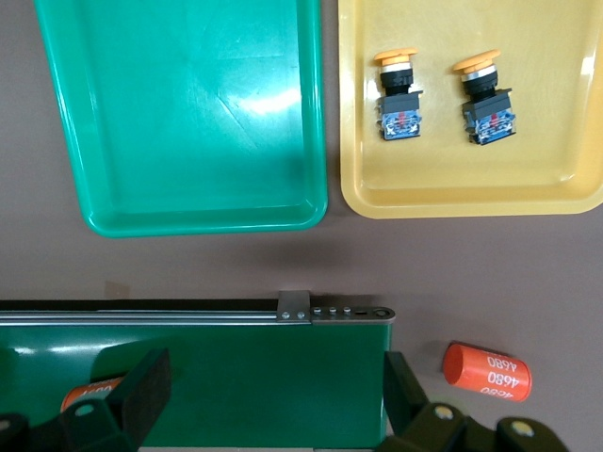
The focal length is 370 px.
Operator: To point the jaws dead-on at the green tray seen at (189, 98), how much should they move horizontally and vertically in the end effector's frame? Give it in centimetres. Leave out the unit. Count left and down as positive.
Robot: (+10.1, -16.4)
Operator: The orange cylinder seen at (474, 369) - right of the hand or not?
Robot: Yes
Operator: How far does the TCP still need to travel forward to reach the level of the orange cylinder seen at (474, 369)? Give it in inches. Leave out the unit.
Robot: 8.5
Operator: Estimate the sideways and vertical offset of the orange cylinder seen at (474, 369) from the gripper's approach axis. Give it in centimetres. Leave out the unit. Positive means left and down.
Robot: (-19.9, +12.2)
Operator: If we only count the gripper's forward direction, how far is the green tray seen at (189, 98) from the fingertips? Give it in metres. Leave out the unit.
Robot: 0.219
